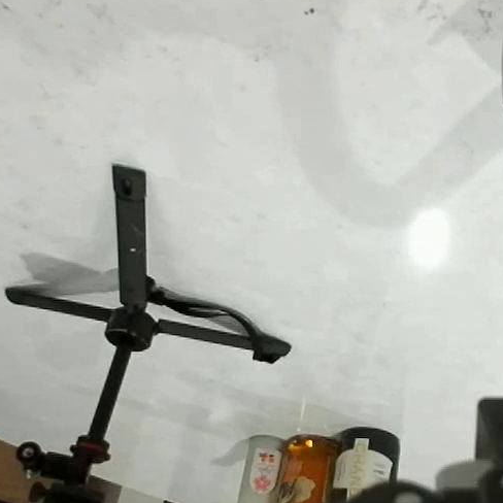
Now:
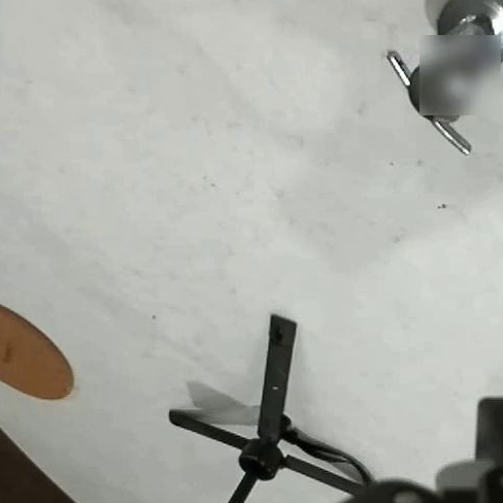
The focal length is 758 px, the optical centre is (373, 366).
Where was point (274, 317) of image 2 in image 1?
[117, 168]
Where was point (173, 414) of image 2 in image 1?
[11, 292]
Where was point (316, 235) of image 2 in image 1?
[155, 62]
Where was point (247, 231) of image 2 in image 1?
[64, 64]
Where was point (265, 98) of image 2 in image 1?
out of view
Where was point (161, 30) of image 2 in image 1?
out of view
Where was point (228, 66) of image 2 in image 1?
out of view
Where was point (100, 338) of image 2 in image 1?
out of view
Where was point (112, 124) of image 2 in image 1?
out of view
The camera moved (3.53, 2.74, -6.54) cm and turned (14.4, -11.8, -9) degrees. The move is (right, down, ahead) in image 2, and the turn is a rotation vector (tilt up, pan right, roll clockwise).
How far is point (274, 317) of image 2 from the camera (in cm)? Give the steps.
Same point in image 1: (117, 168)
Lens distortion: small
Without the rotation = (117, 168) rotated by (-14.4, 11.8, 9) degrees = (305, 344)
Shift in x = 305 - 274 = 31 px
Pixels from centre = 305 - 373 = -68 px
Depth = (focal length * move right - pixels from centre * move ahead) / shift = (758 * 3.53 - (-68) * (-6.54)) / 31 = (2675.74 - 444.72) / 31 = 2231.02 / 31 = 72.0 cm
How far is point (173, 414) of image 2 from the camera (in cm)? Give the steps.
Same point in image 1: (11, 292)
Lens distortion: small
Without the rotation = (11, 292) rotated by (-14.4, 11.8, 9) degrees = (188, 442)
Shift in y = 442 - 414 = 28 px
Pixels from centre = 442 - 366 = 76 px
Depth = (focal length * move down - pixels from centre * move ahead) / shift = (758 * 2.74 - 76 * (-6.54)) / 28 = (2076.92 - (-497.04)) / 28 = 2573.96 / 28 = 91.9 cm
